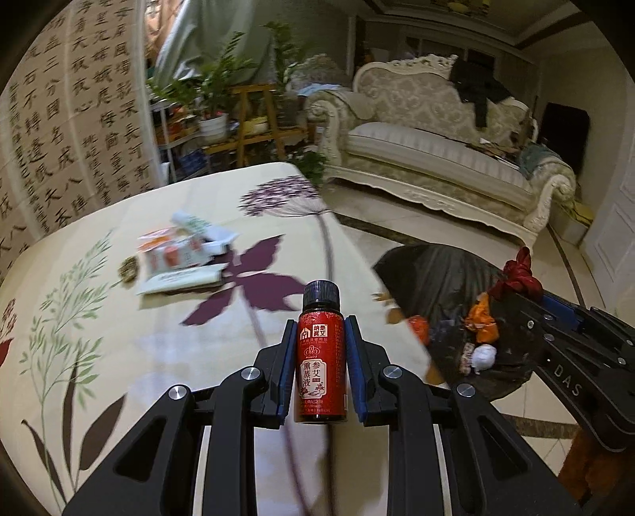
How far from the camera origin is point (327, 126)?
4.626 feet

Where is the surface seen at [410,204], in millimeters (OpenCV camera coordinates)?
(623, -430, 1567)

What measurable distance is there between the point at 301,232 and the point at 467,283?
0.291 meters

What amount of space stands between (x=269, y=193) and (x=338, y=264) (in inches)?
6.59

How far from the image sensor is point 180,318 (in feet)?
0.576

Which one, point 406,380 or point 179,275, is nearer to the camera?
point 406,380

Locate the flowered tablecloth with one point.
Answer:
(118,357)

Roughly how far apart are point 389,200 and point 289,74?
1042 mm

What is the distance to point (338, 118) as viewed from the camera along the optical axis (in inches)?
52.59

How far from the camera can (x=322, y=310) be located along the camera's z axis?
11.1cm

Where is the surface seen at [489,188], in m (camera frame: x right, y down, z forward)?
(0.998, -0.461, 1.131)

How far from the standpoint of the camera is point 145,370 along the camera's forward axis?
138 mm

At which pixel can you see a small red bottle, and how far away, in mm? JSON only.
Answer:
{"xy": [320, 357], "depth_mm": 96}

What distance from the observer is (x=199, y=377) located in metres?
0.142

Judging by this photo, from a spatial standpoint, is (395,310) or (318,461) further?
(395,310)

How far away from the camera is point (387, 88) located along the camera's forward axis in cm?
156.1

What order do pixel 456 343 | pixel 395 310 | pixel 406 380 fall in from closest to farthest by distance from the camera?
pixel 406 380 → pixel 395 310 → pixel 456 343

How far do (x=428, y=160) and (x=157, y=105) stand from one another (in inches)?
59.10

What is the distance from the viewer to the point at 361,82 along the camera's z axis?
166.8 cm
